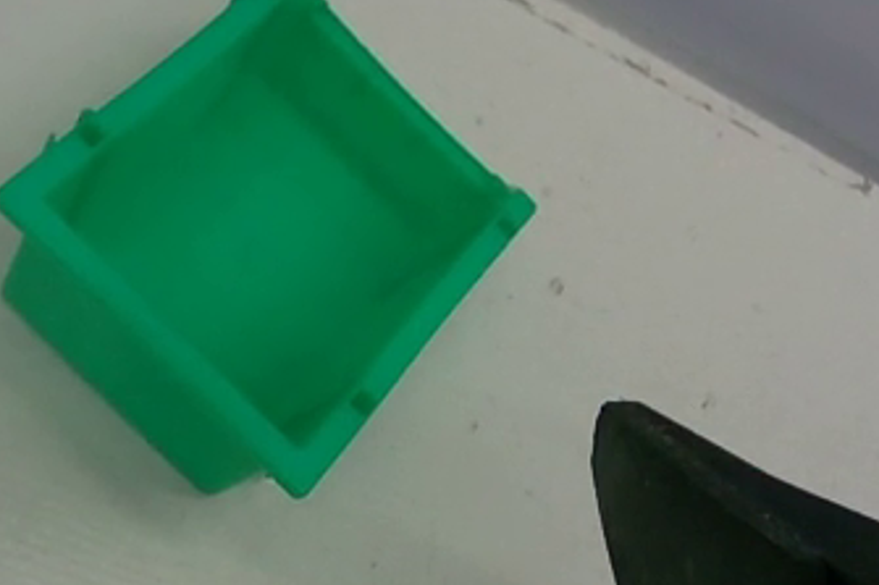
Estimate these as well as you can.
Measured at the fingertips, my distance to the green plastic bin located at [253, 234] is 260 millimetres.
